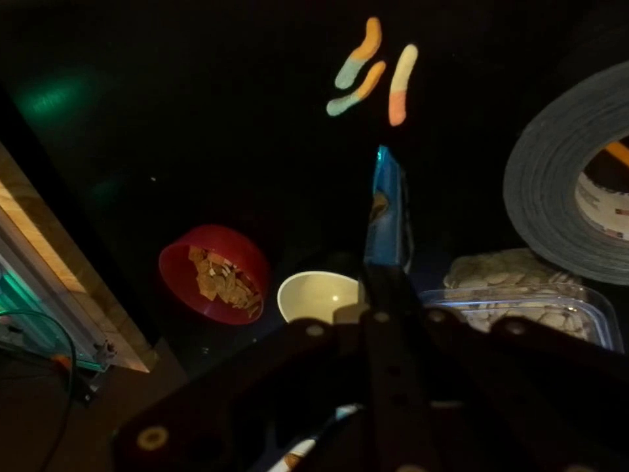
1. Which is the closer of the two, the spot at (580, 31) or the spot at (373, 167)? Answer in a sentence.
The spot at (580, 31) is closest.
2. What depth does the camera see the spot at (25, 297) at? Tell me briefly.
Somewhere near 62.0 centimetres.
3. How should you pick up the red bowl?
Keep it level to avoid spilling
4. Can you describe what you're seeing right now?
I see a dark surface with three gummy worms, a red bowl holding small brown pieces, a pale empty-looking bowl, a blue package, a clear plastic container and a large roll of tape.
5. Range to the gray tape roll at (550, 177)? Tell me briefly.
About 28.2 centimetres from the camera.
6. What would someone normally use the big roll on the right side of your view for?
Sticking or sealing things together
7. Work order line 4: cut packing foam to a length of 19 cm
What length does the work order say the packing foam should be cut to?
The packing foam should be cut to 19 cm.
